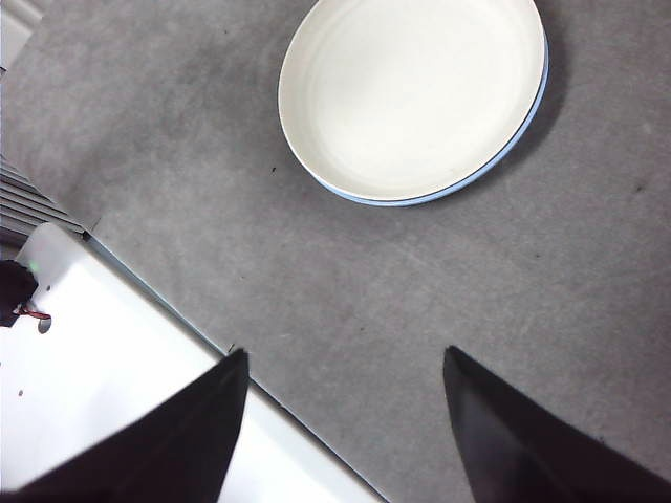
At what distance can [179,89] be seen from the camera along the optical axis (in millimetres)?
498

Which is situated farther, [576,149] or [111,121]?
[111,121]

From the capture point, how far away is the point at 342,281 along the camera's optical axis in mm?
363

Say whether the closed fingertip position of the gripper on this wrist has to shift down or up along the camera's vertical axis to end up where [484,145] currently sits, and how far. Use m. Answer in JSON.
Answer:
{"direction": "up", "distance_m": 0.103}

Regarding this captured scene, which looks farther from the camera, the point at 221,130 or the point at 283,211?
the point at 221,130

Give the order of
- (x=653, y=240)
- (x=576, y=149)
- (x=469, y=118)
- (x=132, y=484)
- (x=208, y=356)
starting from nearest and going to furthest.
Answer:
(x=132, y=484) → (x=653, y=240) → (x=576, y=149) → (x=469, y=118) → (x=208, y=356)

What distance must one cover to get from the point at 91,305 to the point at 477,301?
1.184 ft

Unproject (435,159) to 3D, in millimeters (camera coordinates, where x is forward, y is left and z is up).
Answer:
(352, -68, 67)

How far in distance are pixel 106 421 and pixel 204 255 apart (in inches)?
6.55

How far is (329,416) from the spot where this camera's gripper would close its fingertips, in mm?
231

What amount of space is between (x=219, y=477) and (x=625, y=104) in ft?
1.103

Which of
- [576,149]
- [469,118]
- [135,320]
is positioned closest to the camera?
[576,149]

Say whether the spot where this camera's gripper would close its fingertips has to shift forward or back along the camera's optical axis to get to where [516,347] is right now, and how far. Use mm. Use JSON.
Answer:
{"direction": "forward", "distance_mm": 178}

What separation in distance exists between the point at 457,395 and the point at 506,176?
260 mm

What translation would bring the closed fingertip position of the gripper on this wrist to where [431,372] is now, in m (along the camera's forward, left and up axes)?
(0.194, -0.058, -0.053)

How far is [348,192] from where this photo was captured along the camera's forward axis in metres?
0.353

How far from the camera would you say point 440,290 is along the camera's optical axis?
33.1cm

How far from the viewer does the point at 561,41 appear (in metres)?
0.348

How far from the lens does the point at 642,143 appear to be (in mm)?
306

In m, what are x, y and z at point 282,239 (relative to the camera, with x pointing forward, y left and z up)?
(0.396, 0.051, 0.009)

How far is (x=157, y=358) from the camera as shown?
0.409 meters

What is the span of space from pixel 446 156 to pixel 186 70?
1.022 ft

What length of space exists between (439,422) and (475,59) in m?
0.266

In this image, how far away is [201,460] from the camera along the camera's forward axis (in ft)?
0.303

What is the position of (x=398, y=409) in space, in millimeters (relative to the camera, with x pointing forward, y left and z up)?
(319, -37, -108)

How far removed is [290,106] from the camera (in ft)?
1.299
